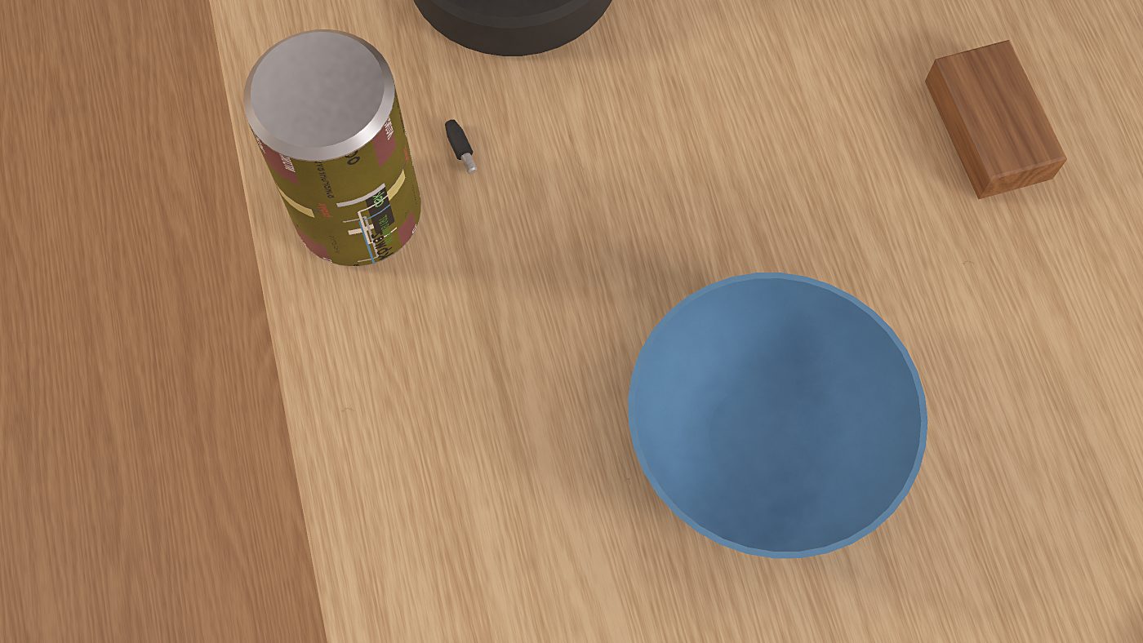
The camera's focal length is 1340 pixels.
Q1. Can you estimate how far the bowl located at (x=777, y=415) is from the can located at (x=335, y=144)?
A1. 24.8 cm.

Q2. Using depth, how far is the block located at (x=994, y=119) from the plug located at (x=460, y=145)?
A2. 27.6 cm.

Q3. Which has the lower depth value, the can located at (x=335, y=144) or the plug located at (x=460, y=145)?
A3. The can.

Q4. Tell me the distance from the camera to the bowl located at (x=777, y=415).
A4. 65.1 cm.

